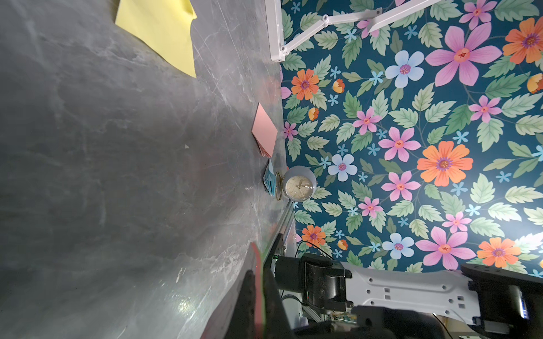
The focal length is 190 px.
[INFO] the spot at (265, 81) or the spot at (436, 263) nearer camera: The spot at (265, 81)
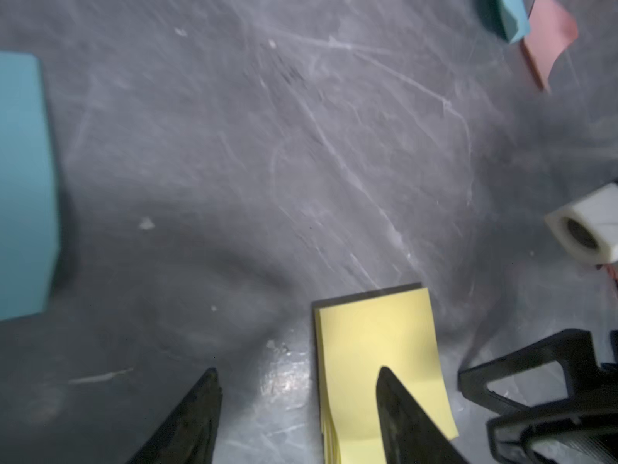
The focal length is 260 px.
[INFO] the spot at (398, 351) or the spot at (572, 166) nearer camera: The spot at (398, 351)
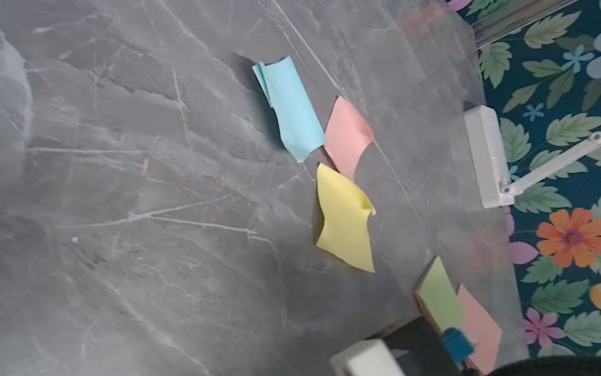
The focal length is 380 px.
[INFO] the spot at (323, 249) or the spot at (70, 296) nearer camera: The spot at (70, 296)
